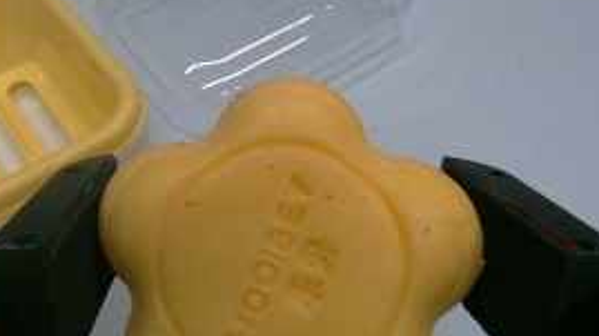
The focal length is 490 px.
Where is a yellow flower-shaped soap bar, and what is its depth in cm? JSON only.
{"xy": [292, 241], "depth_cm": 6.6}
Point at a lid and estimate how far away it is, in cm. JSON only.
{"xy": [270, 1], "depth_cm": 24.2}
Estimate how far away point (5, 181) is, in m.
0.138
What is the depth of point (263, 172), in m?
0.067
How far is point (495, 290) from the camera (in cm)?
7.9
